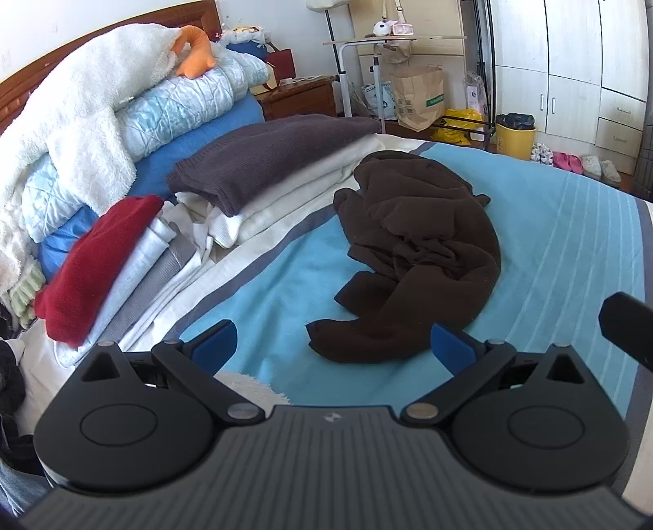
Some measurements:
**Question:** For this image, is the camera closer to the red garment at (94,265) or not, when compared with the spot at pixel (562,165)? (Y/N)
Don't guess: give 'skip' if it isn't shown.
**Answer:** Y.

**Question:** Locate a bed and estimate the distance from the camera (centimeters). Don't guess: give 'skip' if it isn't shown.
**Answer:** (571,228), 33 centimeters

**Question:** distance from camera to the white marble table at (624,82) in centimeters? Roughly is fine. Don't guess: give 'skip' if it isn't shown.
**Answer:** skip

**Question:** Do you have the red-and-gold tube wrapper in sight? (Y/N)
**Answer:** N.

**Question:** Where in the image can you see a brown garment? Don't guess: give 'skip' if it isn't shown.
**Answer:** (425,253)

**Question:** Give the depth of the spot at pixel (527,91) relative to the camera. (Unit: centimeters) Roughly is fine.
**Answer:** The spot at pixel (527,91) sits about 124 centimeters away.

